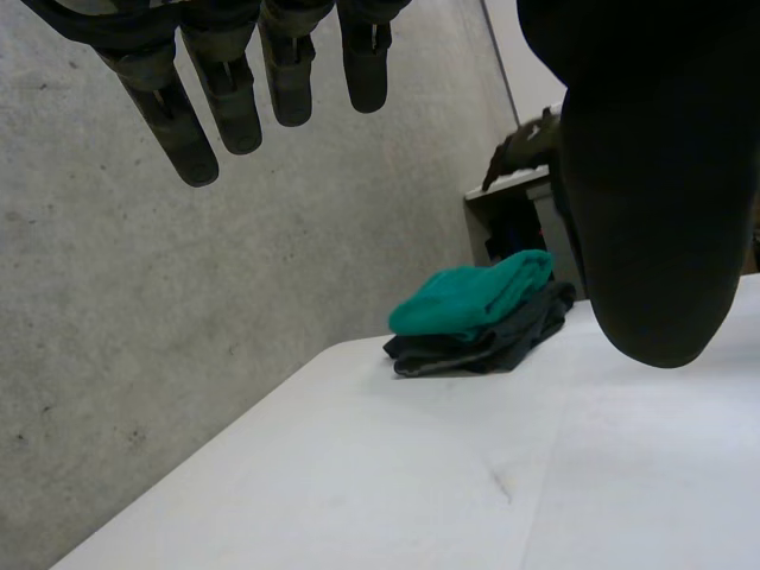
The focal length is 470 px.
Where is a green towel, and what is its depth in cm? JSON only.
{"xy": [463, 299], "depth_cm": 61.0}
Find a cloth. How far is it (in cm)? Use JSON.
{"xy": [502, 343], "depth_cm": 57.2}
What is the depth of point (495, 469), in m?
0.418
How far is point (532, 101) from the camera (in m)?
2.473
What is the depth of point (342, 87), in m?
1.238
